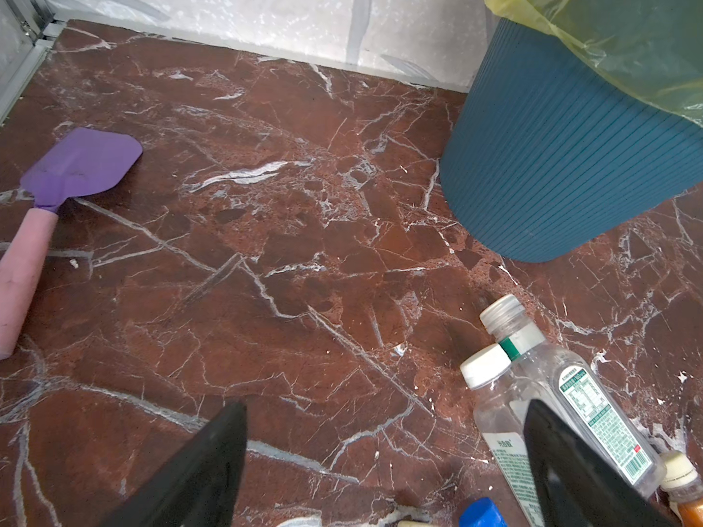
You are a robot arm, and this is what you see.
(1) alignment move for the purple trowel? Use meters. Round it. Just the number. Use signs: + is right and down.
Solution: [-0.26, -0.01]
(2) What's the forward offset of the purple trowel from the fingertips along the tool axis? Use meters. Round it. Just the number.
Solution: 0.23
